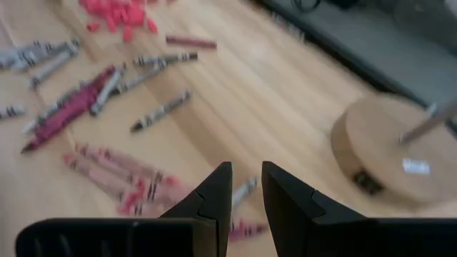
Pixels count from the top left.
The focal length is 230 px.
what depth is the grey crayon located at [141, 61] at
About 32.6 centimetres

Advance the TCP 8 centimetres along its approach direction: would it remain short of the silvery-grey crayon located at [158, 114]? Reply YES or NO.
YES

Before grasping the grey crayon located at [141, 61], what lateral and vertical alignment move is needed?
13.1 centimetres to the left and 3.2 centimetres up

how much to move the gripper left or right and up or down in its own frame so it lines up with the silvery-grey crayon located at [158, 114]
9.4 centimetres to the left and 2.6 centimetres down

